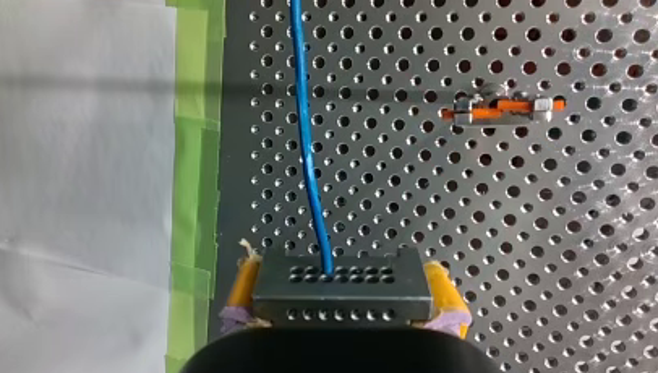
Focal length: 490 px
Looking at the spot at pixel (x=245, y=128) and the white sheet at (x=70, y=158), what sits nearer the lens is the spot at pixel (x=245, y=128).
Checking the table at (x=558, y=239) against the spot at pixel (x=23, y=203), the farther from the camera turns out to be the spot at pixel (x=23, y=203).
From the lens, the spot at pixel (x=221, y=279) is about 411 millimeters away.
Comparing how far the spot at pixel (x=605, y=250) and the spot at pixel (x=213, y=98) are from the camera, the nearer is the spot at pixel (x=605, y=250).
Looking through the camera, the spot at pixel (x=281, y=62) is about 358 millimeters away.
